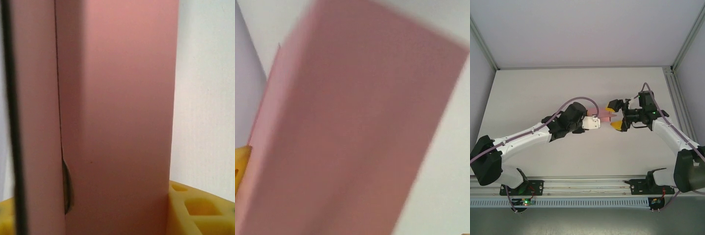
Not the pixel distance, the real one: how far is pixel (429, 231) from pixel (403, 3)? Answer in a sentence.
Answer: Measured point to point, pixel (429, 231) and pixel (403, 3) are 25.6 centimetres apart.
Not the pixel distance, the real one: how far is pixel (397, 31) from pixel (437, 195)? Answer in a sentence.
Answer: Measured point to point, pixel (397, 31) and pixel (437, 195) are 27.1 centimetres apart.
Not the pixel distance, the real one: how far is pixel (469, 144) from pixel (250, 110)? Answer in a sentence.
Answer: Measured point to point, pixel (469, 144) and pixel (250, 110) are 64.2 centimetres apart.
